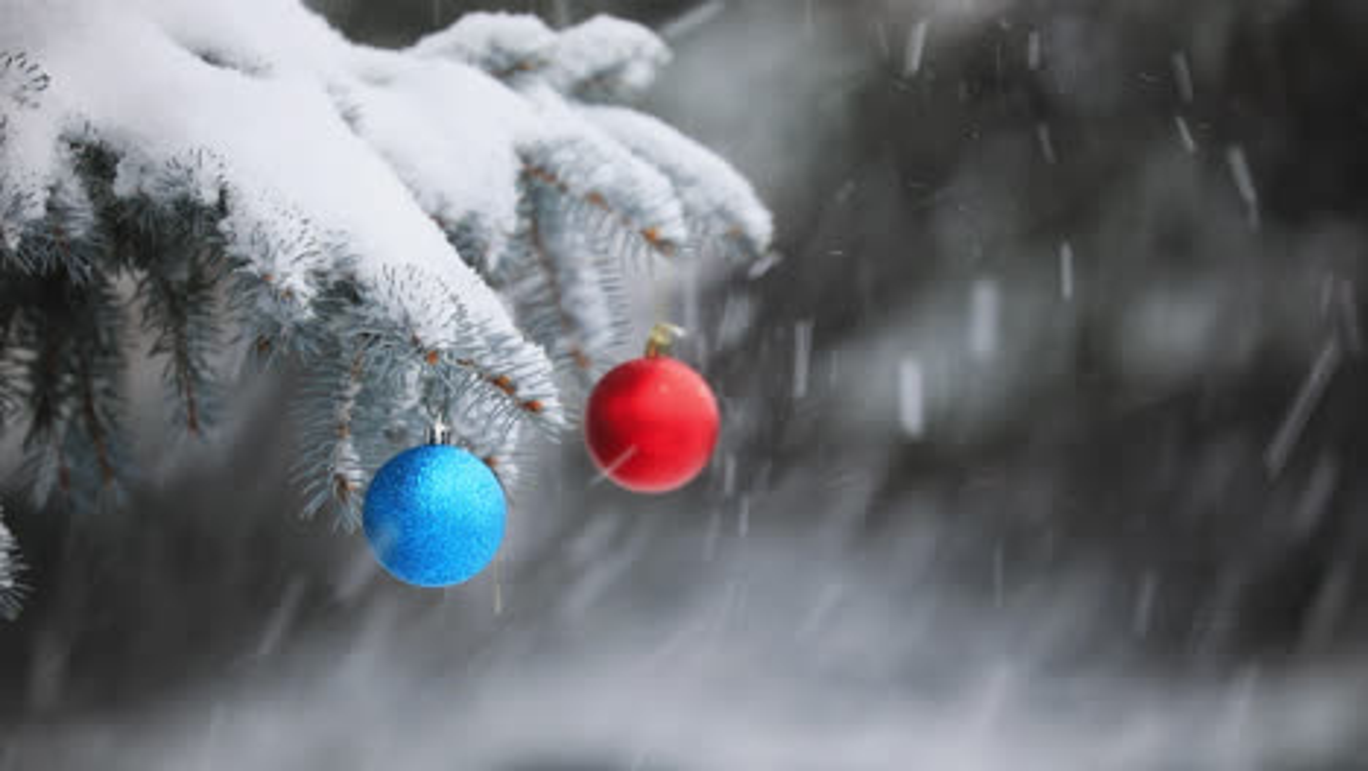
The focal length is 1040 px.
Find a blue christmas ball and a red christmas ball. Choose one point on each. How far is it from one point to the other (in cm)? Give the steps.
Blue christmas ball: pixel (434, 515), depth ≈ 37.9 cm
Red christmas ball: pixel (650, 424), depth ≈ 51.6 cm
Difference across the image ≈ 8.0 cm
Depth difference = 51.6 - 37.9 = 13.7 cm
Straight-line distance = √(difference across the image² + depth difference²) = √(8.0² + 13.7²) = 15.9 cm
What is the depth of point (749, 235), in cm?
61.5
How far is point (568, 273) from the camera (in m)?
0.578
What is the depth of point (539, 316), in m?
0.573
